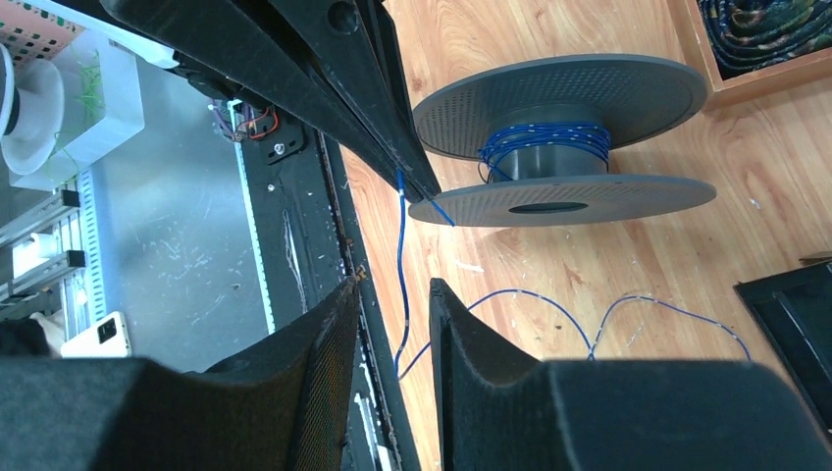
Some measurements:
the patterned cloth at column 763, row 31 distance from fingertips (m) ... 0.332
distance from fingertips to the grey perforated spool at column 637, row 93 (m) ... 0.189
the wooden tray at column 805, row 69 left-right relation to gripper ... right
